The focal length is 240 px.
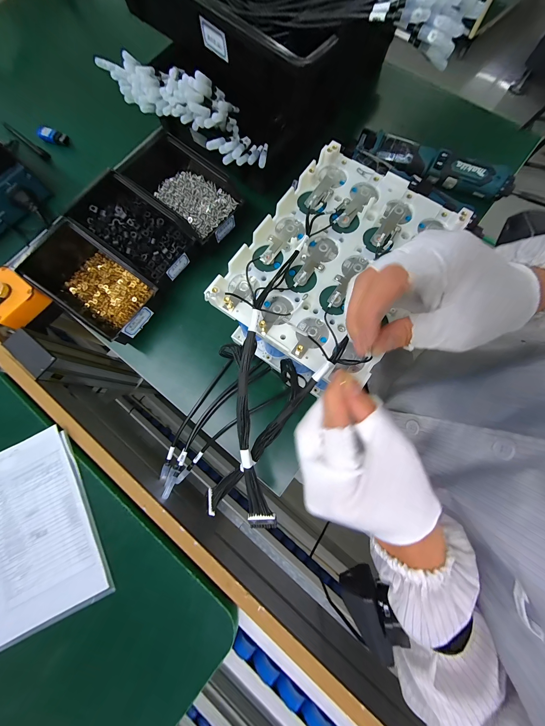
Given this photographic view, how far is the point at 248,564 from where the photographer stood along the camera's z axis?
1.091 feet

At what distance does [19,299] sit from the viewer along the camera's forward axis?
38.0 centimetres

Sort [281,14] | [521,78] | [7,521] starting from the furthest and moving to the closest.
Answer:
[521,78], [281,14], [7,521]

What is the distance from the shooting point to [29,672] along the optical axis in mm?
428

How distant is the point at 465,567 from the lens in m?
0.184

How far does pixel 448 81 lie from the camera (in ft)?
5.663

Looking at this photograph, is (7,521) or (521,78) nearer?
(7,521)

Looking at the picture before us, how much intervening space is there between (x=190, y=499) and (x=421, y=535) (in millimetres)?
318

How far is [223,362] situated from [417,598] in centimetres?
36.3

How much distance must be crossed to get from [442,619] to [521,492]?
0.349 ft

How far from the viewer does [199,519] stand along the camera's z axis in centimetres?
34.5

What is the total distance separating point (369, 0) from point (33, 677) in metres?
1.119

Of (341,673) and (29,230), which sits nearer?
(341,673)

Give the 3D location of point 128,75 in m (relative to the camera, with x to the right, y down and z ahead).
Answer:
(-0.205, -0.409, 0.346)

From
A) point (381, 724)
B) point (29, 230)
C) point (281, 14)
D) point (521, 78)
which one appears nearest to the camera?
point (381, 724)

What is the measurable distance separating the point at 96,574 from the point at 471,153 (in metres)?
0.984

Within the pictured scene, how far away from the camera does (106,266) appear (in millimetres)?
405

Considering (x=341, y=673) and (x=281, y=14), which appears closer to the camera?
(x=341, y=673)

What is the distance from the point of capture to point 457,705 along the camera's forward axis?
0.174 m

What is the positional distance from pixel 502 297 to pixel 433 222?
0.155m

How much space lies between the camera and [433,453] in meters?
0.284

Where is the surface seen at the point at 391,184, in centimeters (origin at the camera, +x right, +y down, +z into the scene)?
(13.3, -19.9, 27.3)

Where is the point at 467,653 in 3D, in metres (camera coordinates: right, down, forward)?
(0.153, 0.228, 0.191)
